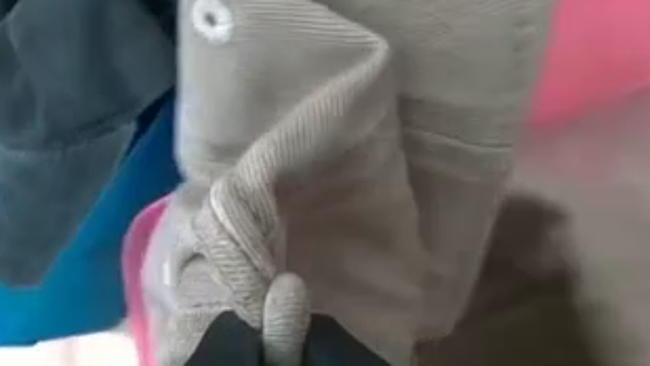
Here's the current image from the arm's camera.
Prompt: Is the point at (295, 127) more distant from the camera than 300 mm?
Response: No.

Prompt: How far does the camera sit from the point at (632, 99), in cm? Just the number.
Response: 23.7

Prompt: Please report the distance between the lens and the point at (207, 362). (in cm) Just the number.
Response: 8.3

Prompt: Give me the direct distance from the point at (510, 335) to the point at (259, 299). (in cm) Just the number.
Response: 13.6

